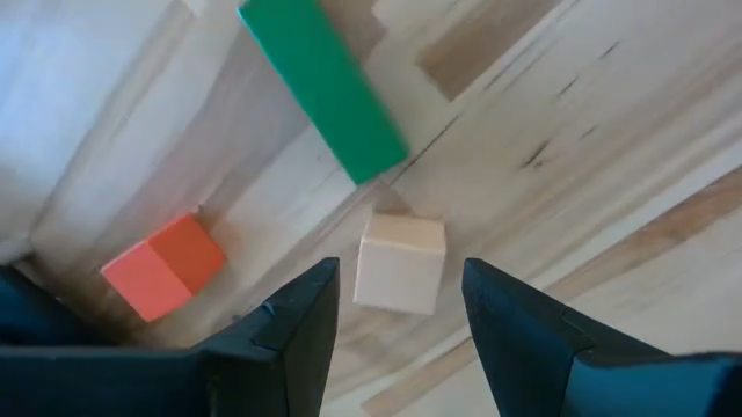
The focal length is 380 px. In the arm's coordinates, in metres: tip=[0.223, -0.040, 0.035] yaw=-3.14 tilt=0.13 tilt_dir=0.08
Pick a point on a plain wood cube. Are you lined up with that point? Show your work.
Plain wood cube: at (402, 241)
Where the gripper would land: (412, 231)
Offset right in the picture ≈ -0.003 m
Offset up in the picture ≈ -0.003 m
Picture right, in the arm's axes = (cos(yaw), sin(yaw)) = (cos(-3.14), sin(-3.14)) = (-1.000, -0.002)
Picture up, in the arm's axes = (-sin(yaw), cos(yaw)) = (0.002, -1.000)
Move = offset right × picture right + offset up × picture up = -0.003 × (-1.000, -0.002) + (-0.003) × (0.002, -1.000) = (0.003, 0.003) m
New position = tip + move = (0.223, -0.040) + (0.003, 0.003) = (0.226, -0.037) m
Distance to move = √(0.003² + 0.003²) = 0.004 m
Lined up (within 0.02 m)? 0.004 < 0.02, so yes
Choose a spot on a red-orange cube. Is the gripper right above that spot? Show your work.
Red-orange cube: at (160, 272)
Where the gripper would land: (412, 231)
Offset right in the picture ≈ -0.099 m
Offset up in the picture ≈ -0.018 m
Picture right, in the arm's axes = (cos(yaw), sin(yaw)) = (cos(-3.14), sin(-3.14)) = (-1.000, -0.002)
Picture up, in the arm's axes = (-sin(yaw), cos(yaw)) = (0.002, -1.000)
Move = offset right × picture right + offset up × picture up = -0.099 × (-1.000, -0.002) + (-0.018) × (0.002, -1.000) = (0.099, 0.018) m
New position = tip + move = (0.223, -0.040) + (0.099, 0.018) = (0.322, -0.022) m
Distance to move = √(0.099² + 0.018²) = 0.101 m
Lined up (within 0.02 m)? 0.101 ≥ 0.02, so no
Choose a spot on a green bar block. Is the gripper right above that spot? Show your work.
Green bar block: at (290, 24)
Where the gripper would land: (412, 231)
Offset right in the picture ≈ -0.043 m
Offset up in the picture ≈ 0.071 m
Picture right, in the arm's axes = (cos(yaw), sin(yaw)) = (cos(-3.14), sin(-3.14)) = (-1.000, -0.002)
Picture up, in the arm's axes = (-sin(yaw), cos(yaw)) = (0.002, -1.000)
Move = offset right × picture right + offset up × picture up = -0.043 × (-1.000, -0.002) + 0.071 × (0.002, -1.000) = (0.043, -0.071) m
New position = tip + move = (0.223, -0.040) + (0.043, -0.071) = (0.266, -0.111) m
Distance to move = √(0.043² + (-0.071)²) = 0.083 m
Lined up (within 0.02 m)? 0.083 ≥ 0.02, so no
